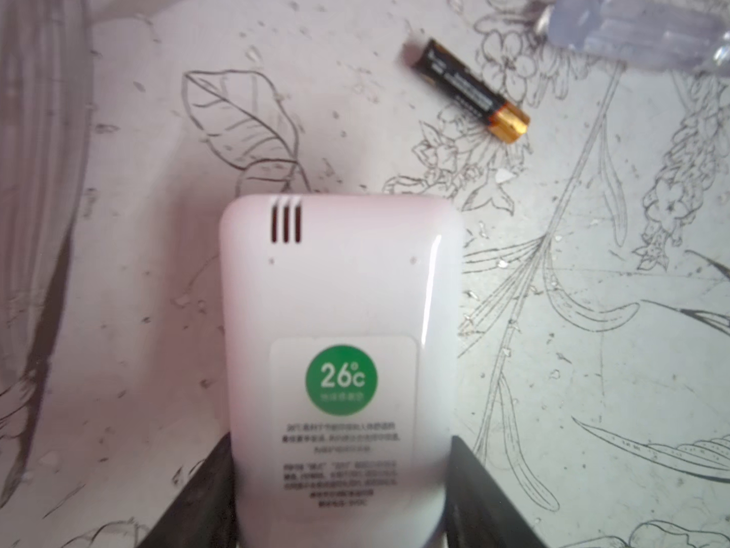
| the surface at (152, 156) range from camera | 10.8cm |
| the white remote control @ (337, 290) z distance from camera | 7.2cm |
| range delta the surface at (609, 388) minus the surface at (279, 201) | 8.3cm |
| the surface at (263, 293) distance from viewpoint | 7.1cm |
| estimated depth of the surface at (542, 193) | 13.4cm |
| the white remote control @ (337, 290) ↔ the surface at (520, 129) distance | 9.0cm |
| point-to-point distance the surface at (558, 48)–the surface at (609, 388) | 12.9cm |
